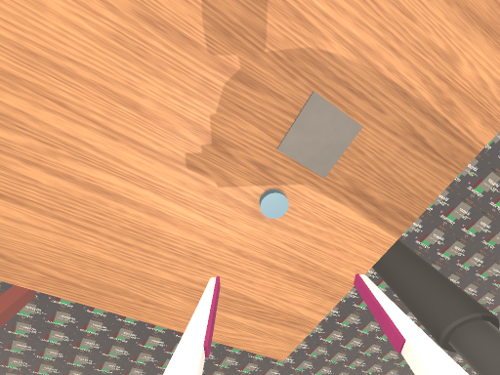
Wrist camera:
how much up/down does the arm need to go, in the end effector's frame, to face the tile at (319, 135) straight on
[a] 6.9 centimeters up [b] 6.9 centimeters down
a
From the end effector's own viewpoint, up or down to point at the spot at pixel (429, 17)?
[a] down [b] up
b
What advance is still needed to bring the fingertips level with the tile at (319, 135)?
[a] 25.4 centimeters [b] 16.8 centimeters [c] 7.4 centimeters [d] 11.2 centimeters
d
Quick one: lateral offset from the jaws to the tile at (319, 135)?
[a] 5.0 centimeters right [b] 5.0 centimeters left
a
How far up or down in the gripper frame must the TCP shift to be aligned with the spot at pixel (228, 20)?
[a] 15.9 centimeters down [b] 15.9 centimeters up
b
